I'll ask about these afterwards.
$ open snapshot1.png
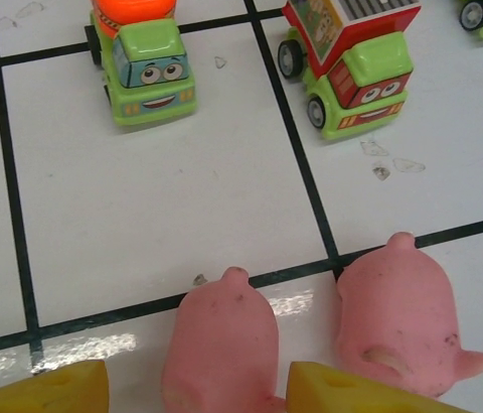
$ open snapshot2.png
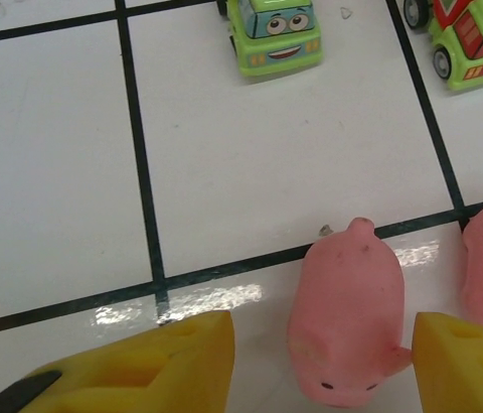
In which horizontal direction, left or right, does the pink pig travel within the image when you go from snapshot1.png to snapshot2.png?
right

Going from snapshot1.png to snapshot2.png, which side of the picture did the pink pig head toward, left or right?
right

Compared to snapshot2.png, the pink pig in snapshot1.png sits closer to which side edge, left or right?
left

